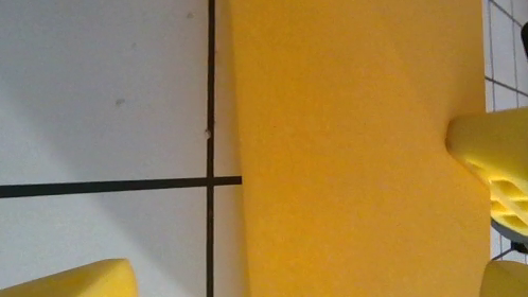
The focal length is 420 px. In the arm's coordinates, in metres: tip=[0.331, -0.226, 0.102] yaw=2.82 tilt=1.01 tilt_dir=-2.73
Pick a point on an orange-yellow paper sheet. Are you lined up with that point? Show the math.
Orange-yellow paper sheet: at (358, 14)
Spot straight below the gripper: (115, 244)
Error right in the image ≈ 0.059 m
Error up in the image ≈ 0.088 m
Image right, in the arm's axes = (cos(yaw), sin(yaw)) = (cos(2.82), sin(2.82)) = (-0.949, 0.316)
Image up, in the arm's axes = (-sin(yaw), cos(yaw)) = (-0.316, -0.949)
Move = error right × image right + error up × image up = 0.059 × (-0.949, 0.316) + 0.088 × (-0.316, -0.949) = (-0.084, -0.065) m
Target = tip + move = (0.331, -0.226) + (-0.084, -0.065) = (0.247, -0.291) m
Distance to move = √((-0.084)² + (-0.065)²) = 0.106 m
Lined up (within 0.02 m)? 0.106 ≥ 0.02, so no
